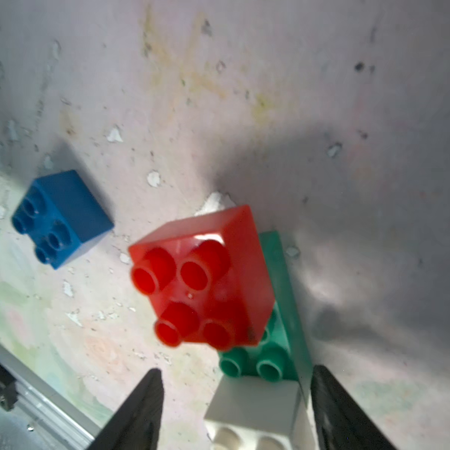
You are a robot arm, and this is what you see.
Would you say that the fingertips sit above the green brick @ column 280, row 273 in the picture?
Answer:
No.
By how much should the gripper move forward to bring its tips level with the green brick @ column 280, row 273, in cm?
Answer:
Around 1.6cm forward.
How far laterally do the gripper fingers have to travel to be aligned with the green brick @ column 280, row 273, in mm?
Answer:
That's 19mm to the right.
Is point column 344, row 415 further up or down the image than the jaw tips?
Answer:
Point column 344, row 415 is further down in the image.
